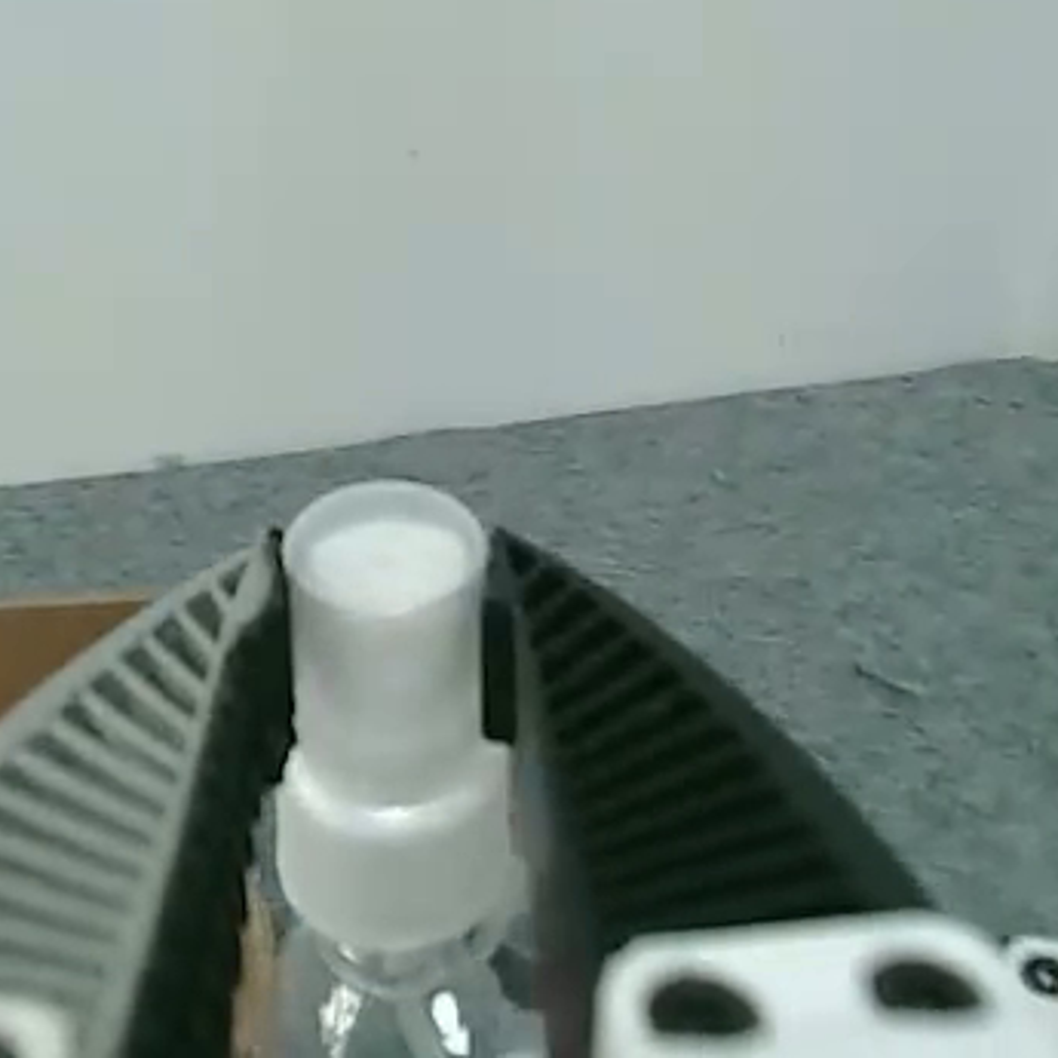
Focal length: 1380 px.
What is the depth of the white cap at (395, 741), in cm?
14.5
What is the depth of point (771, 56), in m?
0.669
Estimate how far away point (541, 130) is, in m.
0.627
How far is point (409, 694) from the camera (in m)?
0.130
